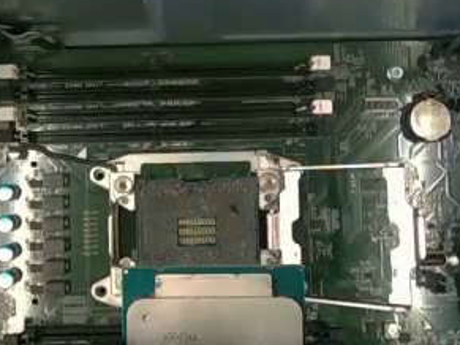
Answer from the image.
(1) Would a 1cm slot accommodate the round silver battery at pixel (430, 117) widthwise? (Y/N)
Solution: N
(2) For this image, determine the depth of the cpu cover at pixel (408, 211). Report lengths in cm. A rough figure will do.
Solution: Approximately 30cm
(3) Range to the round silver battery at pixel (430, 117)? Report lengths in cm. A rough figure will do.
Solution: Approximately 30cm
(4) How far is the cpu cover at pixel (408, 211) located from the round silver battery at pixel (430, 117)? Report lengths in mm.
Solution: Approximately 46mm
